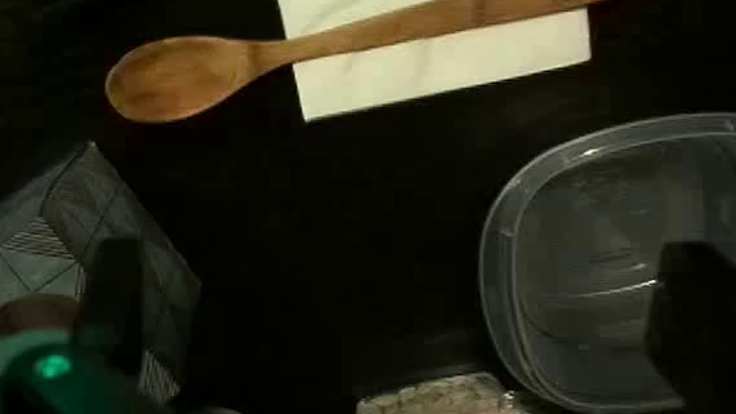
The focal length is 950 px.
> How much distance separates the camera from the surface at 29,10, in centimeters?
51.4 centimeters
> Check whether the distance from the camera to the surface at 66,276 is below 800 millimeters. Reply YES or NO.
YES
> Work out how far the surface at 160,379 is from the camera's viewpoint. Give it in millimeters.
453 millimeters
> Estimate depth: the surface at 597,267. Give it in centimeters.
59.5 centimeters
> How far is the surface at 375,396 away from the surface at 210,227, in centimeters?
15.4 centimeters
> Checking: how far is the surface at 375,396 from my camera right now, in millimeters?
617 millimeters
